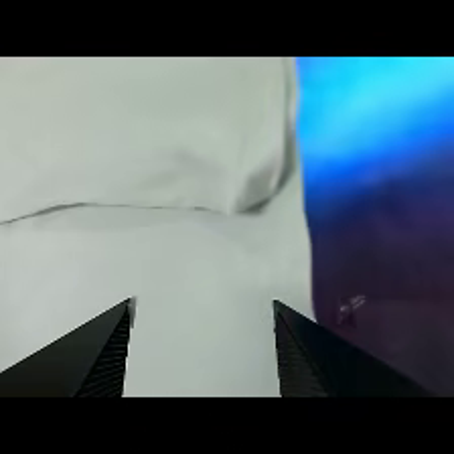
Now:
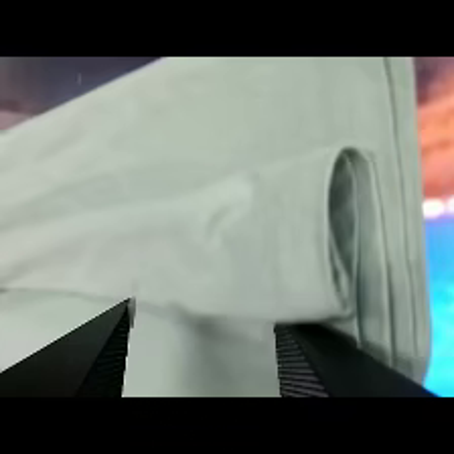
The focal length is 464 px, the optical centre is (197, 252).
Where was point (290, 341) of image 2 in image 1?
on the gripper
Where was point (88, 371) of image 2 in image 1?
on the gripper
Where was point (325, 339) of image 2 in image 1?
on the gripper
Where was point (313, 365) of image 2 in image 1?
on the gripper
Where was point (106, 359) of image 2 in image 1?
on the gripper
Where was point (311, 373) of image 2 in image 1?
on the gripper
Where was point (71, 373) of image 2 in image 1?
on the gripper
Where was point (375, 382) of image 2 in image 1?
on the gripper
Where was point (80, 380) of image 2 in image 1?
on the gripper
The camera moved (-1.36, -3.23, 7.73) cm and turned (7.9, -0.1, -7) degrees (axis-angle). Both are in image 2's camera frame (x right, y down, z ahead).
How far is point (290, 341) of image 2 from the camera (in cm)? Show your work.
In image 1: it moves with the camera, so can't triangulate
Estimated depth ≈ 17.3 cm
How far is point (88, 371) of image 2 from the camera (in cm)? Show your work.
In image 1: it moves with the camera, so can't triangulate
Estimated depth ≈ 14.4 cm
